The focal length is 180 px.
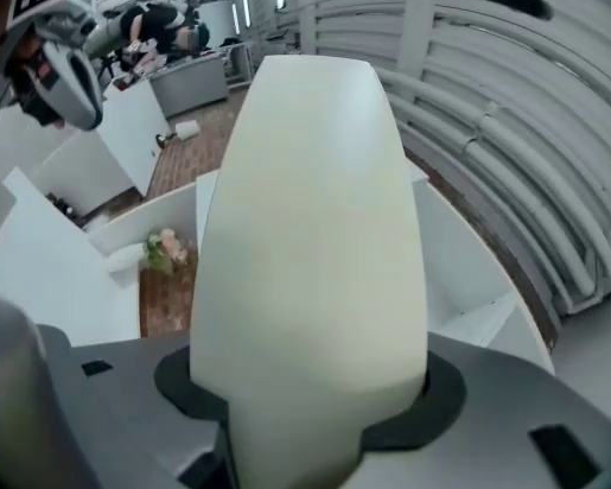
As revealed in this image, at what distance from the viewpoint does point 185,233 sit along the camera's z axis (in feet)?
2.191

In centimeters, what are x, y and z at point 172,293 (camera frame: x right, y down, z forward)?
(-51.4, 20.2, 60.6)

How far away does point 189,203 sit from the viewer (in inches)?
22.36

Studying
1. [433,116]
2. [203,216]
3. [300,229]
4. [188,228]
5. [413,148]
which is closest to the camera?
[300,229]

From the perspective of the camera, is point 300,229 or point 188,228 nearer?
point 300,229

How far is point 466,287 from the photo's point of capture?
43.4cm

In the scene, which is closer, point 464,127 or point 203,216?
point 203,216

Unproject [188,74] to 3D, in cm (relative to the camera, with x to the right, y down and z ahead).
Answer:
(-134.3, -185.2, 126.6)

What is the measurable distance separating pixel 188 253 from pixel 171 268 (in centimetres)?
9.4

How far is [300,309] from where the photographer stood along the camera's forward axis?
0.159 ft

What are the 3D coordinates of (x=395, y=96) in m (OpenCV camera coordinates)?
(0.673, -1.080, 0.979)

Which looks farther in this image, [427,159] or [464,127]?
[427,159]

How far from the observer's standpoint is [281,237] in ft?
0.174

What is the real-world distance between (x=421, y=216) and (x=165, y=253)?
2.951 ft

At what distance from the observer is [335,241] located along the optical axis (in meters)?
0.052

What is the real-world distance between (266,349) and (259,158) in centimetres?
6.2

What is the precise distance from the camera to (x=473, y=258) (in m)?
0.388

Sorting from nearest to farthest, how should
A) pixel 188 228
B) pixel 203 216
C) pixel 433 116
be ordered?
pixel 203 216
pixel 188 228
pixel 433 116

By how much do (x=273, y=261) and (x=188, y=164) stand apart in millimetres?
1288

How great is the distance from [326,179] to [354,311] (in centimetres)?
4.2

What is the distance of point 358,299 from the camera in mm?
49

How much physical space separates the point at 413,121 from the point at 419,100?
6.25 inches

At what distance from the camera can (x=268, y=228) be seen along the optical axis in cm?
5.4
